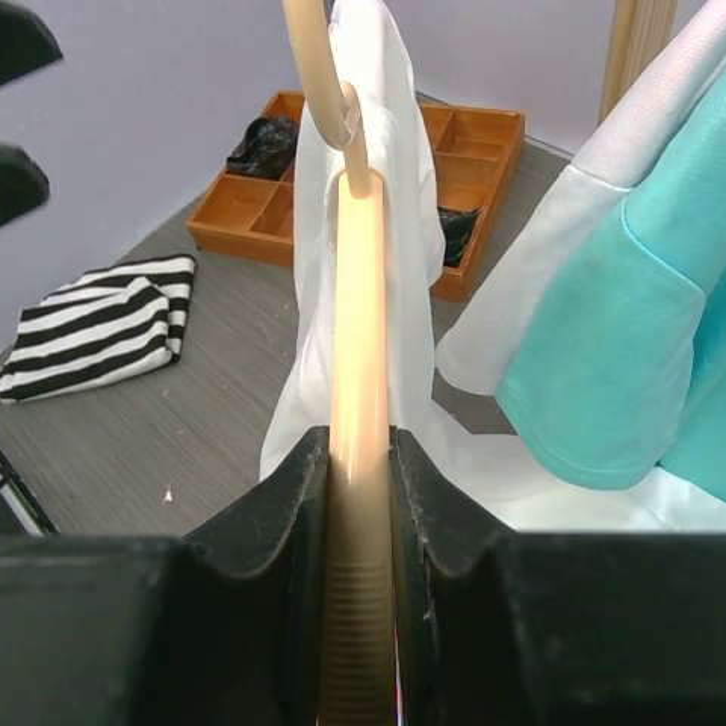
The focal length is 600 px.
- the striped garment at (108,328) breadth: 215mm
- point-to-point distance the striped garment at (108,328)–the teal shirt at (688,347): 627mm
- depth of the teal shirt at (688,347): 247mm
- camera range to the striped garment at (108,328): 693mm
